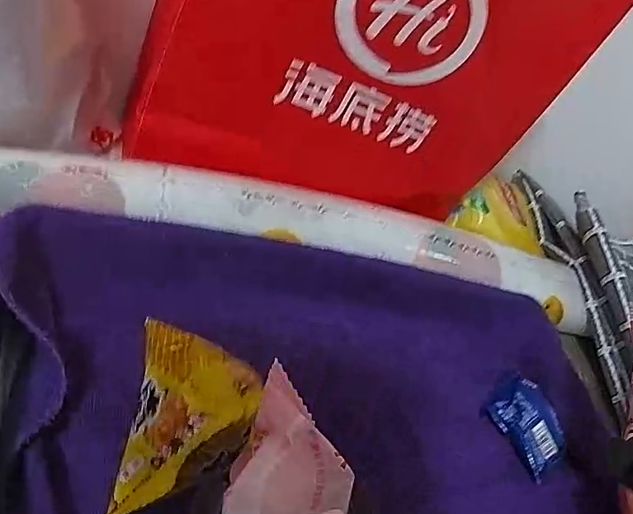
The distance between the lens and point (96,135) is 287 millimeters.
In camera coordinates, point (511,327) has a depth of 328 millimeters.
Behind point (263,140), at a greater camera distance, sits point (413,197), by 52 millimeters.
